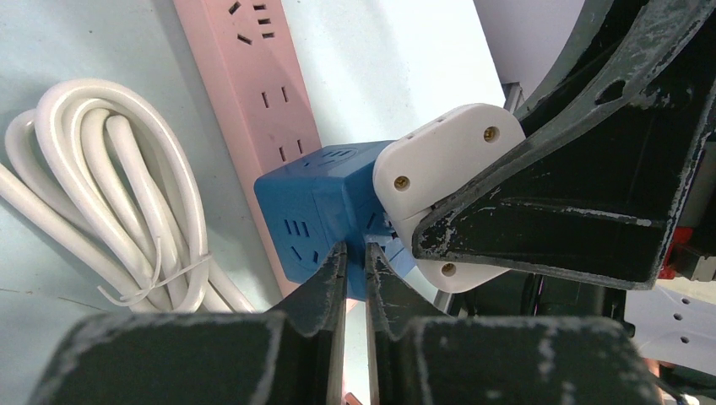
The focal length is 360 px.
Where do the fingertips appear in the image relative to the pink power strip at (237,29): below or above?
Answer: Below.
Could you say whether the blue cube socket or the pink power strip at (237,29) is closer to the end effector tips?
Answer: The blue cube socket.
